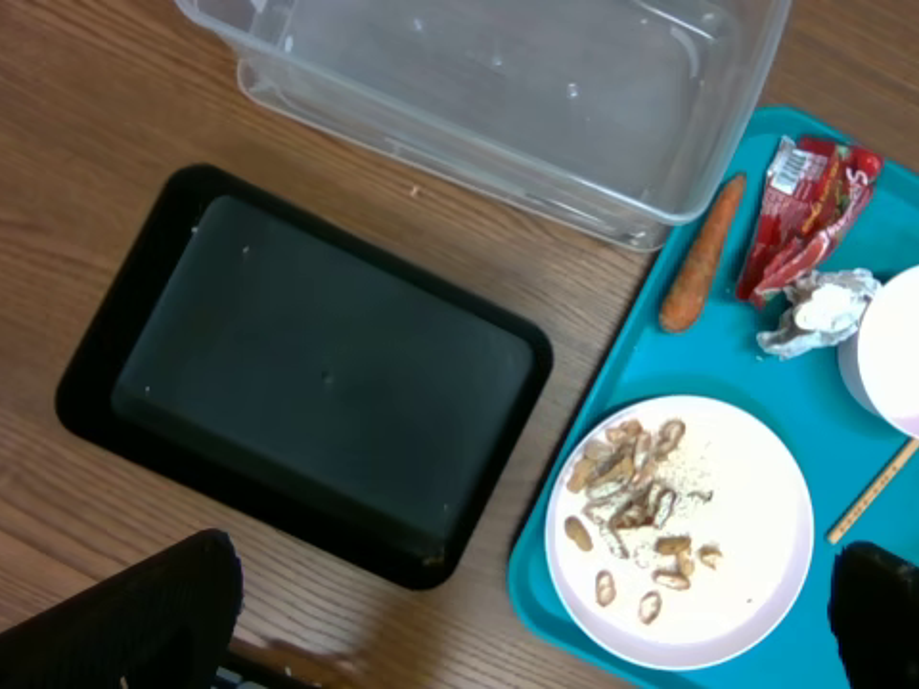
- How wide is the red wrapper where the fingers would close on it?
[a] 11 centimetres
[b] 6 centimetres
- b
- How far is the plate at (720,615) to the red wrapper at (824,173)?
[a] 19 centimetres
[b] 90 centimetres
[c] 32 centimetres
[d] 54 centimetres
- c
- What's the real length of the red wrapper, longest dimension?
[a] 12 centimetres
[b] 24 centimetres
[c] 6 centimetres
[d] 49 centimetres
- a
